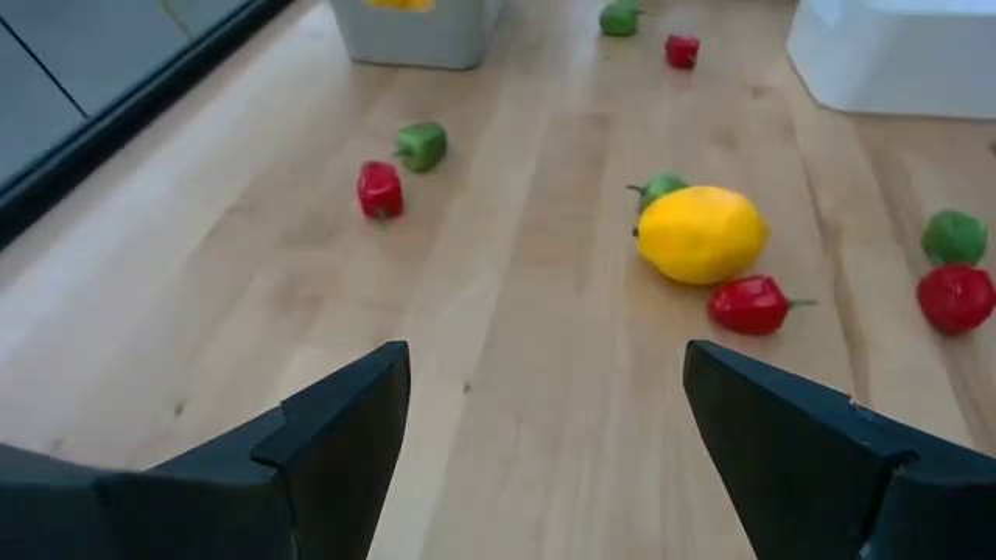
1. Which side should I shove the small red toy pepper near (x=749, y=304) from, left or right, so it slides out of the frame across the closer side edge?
Left
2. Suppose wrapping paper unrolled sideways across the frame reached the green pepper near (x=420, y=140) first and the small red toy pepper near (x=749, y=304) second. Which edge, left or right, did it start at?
Left
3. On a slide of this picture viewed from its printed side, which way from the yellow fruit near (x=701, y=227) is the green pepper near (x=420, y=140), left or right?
Left
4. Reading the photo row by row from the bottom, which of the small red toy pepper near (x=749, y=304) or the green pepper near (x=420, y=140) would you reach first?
The small red toy pepper
